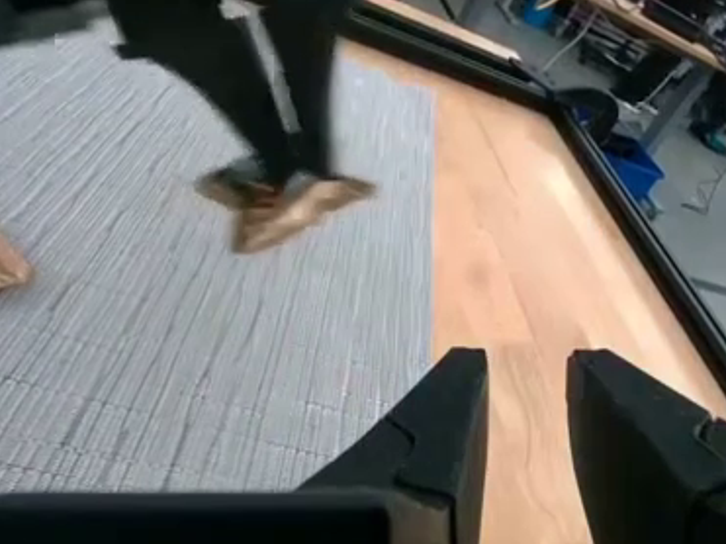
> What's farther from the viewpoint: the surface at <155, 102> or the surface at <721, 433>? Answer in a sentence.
Comparing the surface at <155, 102> with the surface at <721, 433>, the object at greater depth is the surface at <155, 102>.
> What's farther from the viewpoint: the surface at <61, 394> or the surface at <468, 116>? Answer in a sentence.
Comparing the surface at <61, 394> with the surface at <468, 116>, the object at greater depth is the surface at <468, 116>.
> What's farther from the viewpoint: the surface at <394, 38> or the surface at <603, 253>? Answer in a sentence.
Comparing the surface at <394, 38> with the surface at <603, 253>, the object at greater depth is the surface at <394, 38>.
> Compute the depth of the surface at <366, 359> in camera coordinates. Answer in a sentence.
Along the camera's viewing axis, the surface at <366, 359> is 12.5 inches out.
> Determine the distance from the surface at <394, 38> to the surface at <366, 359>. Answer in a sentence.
Measured in 3D, the distance from the surface at <394, 38> to the surface at <366, 359> is 16.2 inches.
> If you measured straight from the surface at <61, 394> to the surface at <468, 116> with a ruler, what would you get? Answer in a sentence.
distance from the surface at <61, 394> to the surface at <468, 116> is roughly 17.7 inches
